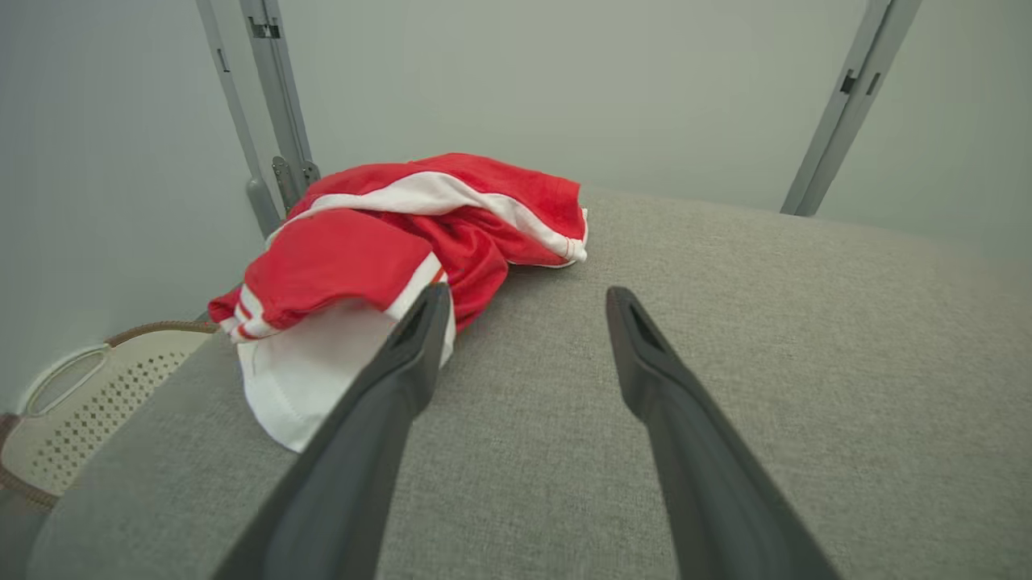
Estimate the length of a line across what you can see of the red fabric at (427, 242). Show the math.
Actual size ≈ 20.6 cm
Edges: (266, 250), (584, 236)
Size in pixels = sqrt((584 - 266)^2 + (250 - 236)^2) = 318 px
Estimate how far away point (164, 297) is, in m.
0.59
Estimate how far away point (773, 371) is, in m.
0.23
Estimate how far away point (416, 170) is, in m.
0.25
